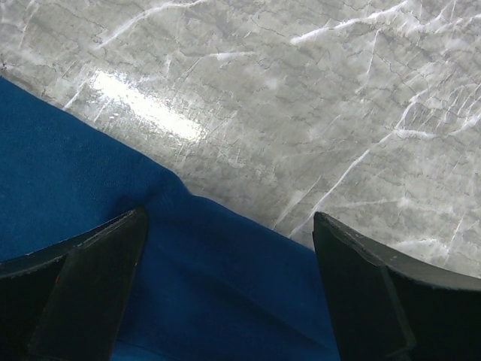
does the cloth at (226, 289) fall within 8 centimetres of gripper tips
Yes.

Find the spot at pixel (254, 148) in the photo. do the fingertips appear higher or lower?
Lower.

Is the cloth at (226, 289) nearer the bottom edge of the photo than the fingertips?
Yes.

